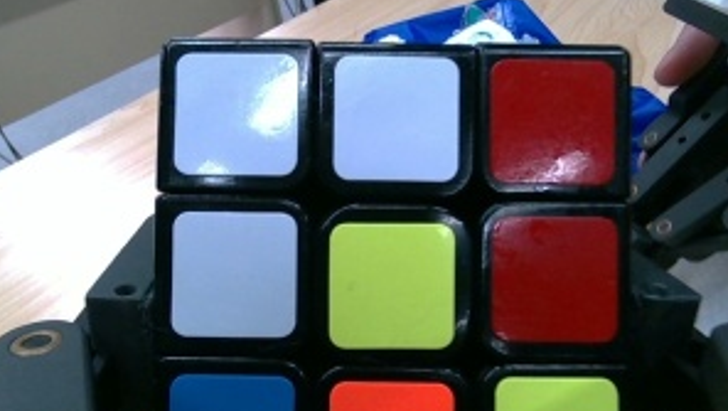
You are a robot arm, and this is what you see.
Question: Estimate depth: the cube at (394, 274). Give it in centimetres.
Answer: It's about 7.1 cm away.

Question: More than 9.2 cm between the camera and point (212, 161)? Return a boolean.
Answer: False

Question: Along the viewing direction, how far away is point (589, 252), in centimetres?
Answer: Maybe 7.3 cm.

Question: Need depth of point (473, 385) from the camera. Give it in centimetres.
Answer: Its depth is about 7.2 cm.

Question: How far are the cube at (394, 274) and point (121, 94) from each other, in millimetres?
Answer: ~1828 mm

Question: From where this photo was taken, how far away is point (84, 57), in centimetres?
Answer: Somewhere near 146.5 cm.

